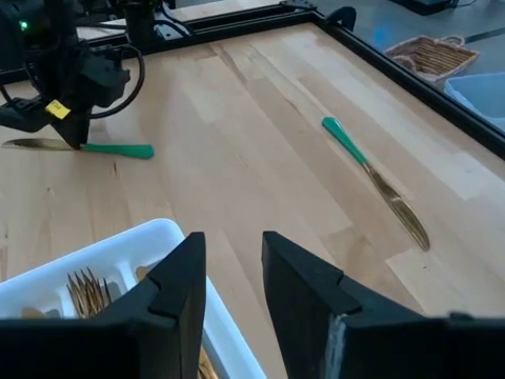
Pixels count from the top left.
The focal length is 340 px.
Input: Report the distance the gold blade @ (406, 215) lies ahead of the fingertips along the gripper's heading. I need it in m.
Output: 0.263
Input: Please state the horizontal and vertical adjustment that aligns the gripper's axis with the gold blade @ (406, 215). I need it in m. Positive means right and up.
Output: [0.221, -0.110]
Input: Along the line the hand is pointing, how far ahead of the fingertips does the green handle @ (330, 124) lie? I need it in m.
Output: 0.408
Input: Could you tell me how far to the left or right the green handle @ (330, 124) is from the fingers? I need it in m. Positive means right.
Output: 0.172
